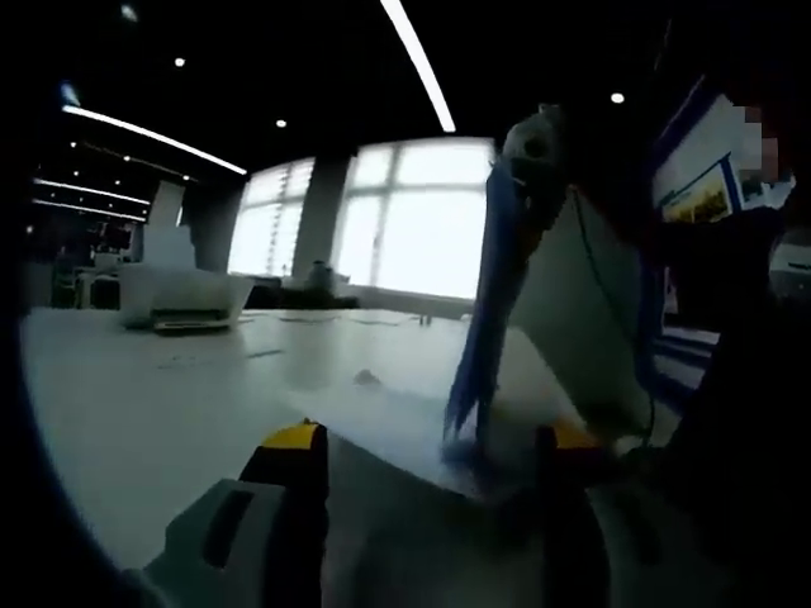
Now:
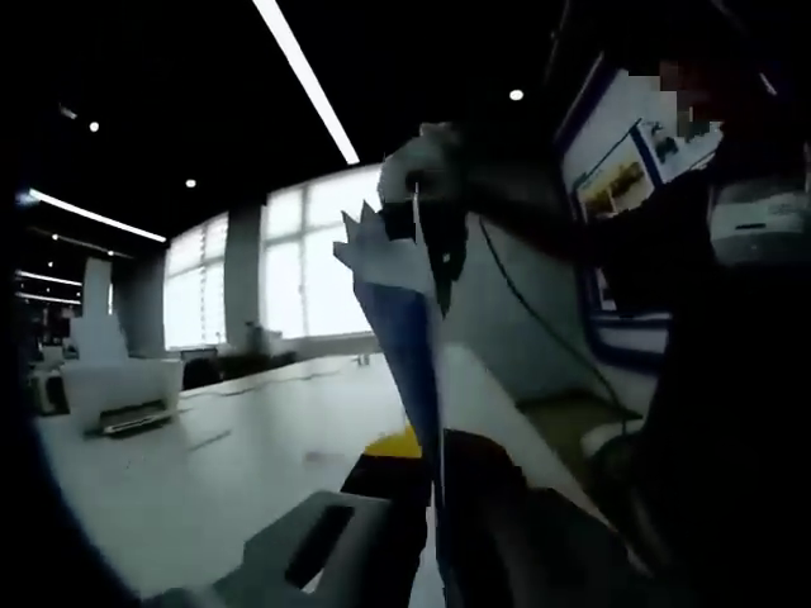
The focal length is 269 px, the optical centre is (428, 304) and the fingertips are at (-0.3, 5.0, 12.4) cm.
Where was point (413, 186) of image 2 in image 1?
[529, 152]
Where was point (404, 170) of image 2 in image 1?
[525, 136]
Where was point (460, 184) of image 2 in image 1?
[566, 163]
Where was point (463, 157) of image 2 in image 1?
[568, 143]
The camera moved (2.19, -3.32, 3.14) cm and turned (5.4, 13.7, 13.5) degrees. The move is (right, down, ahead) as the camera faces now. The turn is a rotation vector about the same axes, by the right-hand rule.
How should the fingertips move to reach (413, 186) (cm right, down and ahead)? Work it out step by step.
Same point in image 1: (529, 152)
Lens distortion: too large to triangulate
Estimated depth: about 21.0 cm
Right of the camera: about -1.2 cm
Down from the camera: about -9.9 cm
Offset = (right, down, depth) - fingertips = (-1.2, -9.9, 21.0) - (-0.3, 5.0, 12.4) = (-0.9, -14.9, 8.6) cm
Between the fingers? no
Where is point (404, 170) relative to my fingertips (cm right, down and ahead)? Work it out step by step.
Same point in image 1: (525, 136)
Lens distortion: too large to triangulate
Estimated depth: about 20.1 cm
Right of the camera: about -1.9 cm
Down from the camera: about -11.1 cm
Offset = (right, down, depth) - fingertips = (-1.9, -11.1, 20.1) - (-0.3, 5.0, 12.4) = (-1.6, -16.1, 7.7) cm
Between the fingers? no
